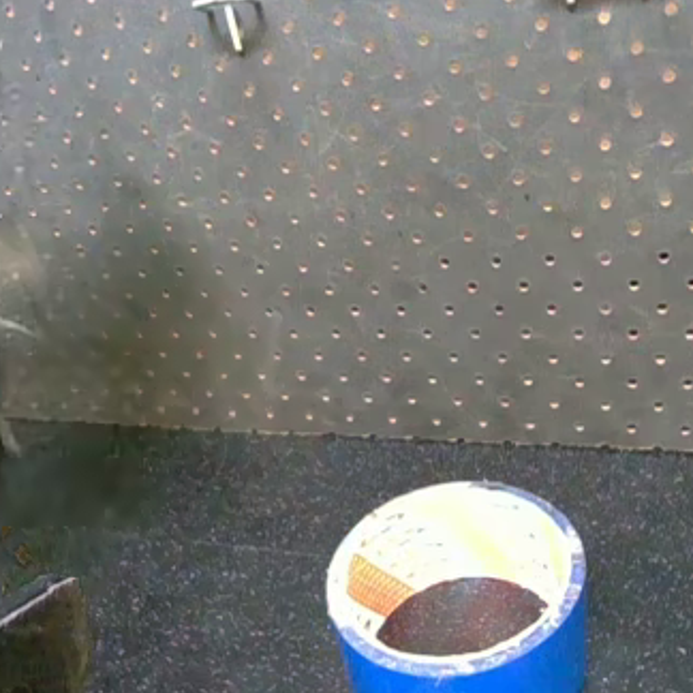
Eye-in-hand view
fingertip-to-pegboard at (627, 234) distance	25.7 centimetres
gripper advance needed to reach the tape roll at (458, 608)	11.6 centimetres
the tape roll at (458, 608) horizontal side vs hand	right
